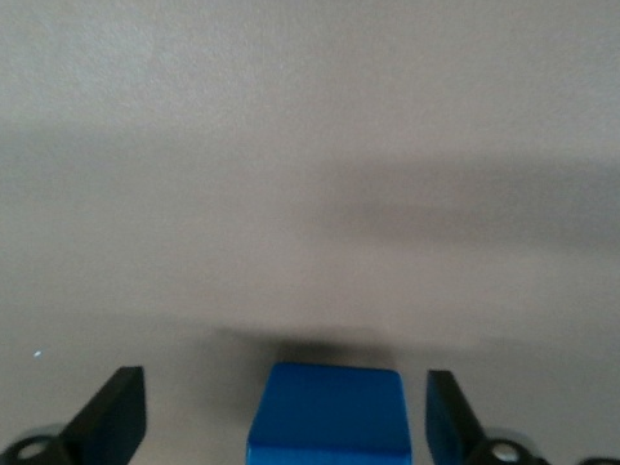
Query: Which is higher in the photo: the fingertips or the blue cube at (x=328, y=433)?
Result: the fingertips
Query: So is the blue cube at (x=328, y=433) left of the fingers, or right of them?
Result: right
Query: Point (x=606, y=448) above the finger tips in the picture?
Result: no
